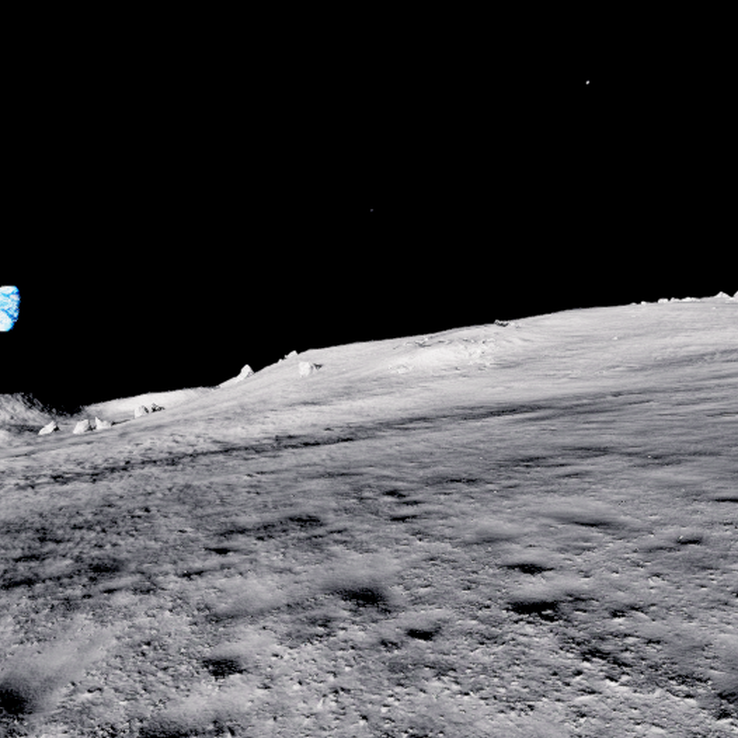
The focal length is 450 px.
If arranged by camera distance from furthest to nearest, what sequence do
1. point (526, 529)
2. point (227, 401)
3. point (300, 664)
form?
point (227, 401) > point (526, 529) > point (300, 664)

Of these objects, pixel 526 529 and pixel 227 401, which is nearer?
pixel 526 529

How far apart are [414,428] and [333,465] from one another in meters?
7.50

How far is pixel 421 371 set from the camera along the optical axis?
1938 inches

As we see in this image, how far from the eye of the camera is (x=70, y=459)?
3544cm

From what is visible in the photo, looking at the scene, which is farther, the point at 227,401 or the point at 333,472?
the point at 227,401

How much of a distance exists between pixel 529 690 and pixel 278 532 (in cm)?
652

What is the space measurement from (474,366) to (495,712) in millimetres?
43530

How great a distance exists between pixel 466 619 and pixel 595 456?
8125 millimetres

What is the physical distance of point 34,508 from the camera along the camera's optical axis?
17.0 meters

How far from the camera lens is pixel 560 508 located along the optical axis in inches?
335

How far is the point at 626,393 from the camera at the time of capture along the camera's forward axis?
23781 mm

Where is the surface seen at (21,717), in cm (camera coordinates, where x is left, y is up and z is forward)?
(369, -371, 470)

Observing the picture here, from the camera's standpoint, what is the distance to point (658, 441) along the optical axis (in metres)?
12.5

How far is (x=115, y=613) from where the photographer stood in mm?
6848

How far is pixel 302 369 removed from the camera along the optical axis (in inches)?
2764

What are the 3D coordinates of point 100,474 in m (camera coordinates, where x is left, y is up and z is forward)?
(14.77, -5.85, 24.26)

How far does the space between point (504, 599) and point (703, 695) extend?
216 cm

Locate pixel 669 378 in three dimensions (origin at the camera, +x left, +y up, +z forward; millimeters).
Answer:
(-17789, -575, 27216)

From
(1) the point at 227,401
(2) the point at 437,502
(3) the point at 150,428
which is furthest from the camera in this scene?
(1) the point at 227,401

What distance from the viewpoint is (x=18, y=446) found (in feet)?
232

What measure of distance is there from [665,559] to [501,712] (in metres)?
3.56

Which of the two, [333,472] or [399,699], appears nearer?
[399,699]
